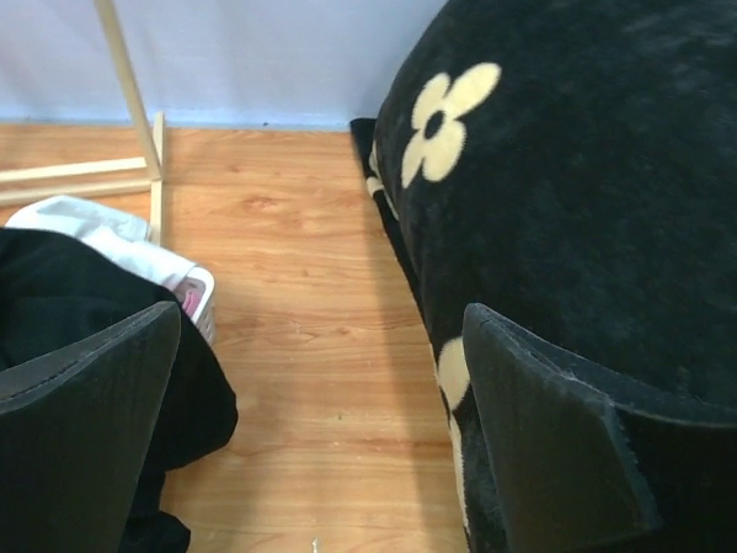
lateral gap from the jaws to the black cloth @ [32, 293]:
left 18.0 cm
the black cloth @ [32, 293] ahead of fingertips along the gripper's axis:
8.6 cm
